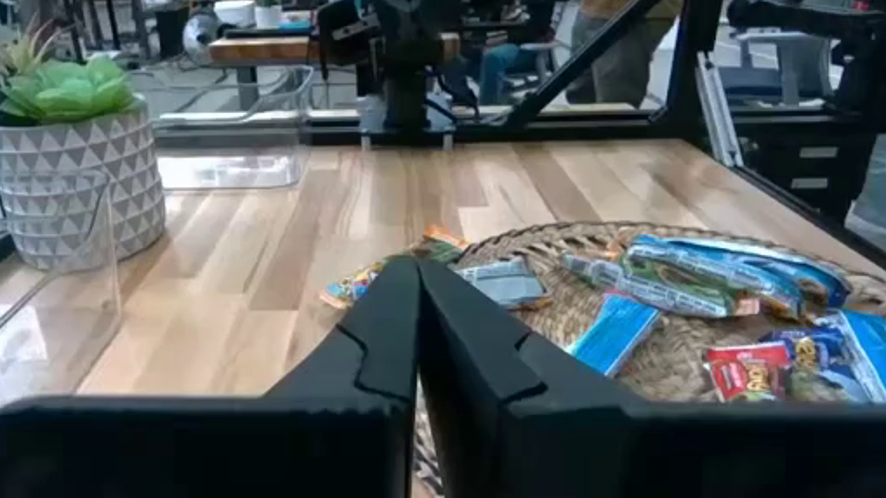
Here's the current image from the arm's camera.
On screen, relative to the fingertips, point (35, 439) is lower.
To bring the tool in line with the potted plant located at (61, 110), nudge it left.
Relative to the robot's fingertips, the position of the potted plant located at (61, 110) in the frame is higher.
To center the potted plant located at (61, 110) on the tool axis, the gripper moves 9.9 inches left and 1.3 inches down.
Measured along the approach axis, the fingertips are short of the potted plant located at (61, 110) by 12.9 inches.
